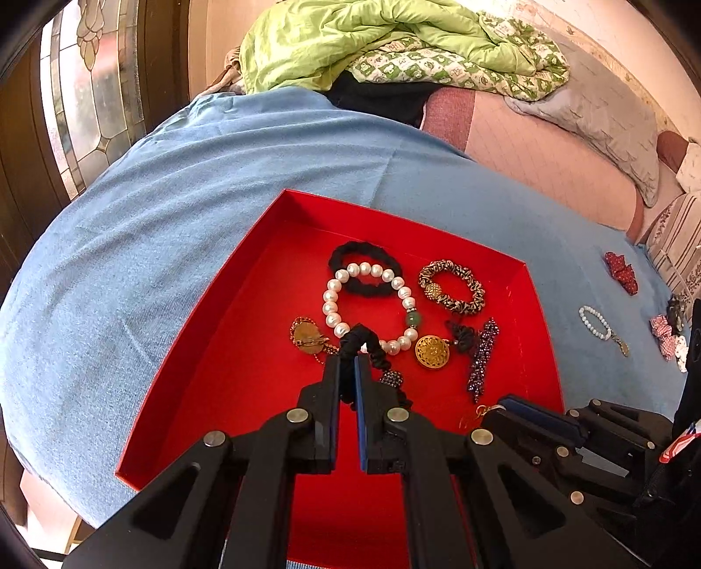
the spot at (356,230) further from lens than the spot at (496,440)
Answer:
yes
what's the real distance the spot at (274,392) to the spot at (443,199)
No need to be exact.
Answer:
311 mm
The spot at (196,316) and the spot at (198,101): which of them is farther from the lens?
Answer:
the spot at (198,101)
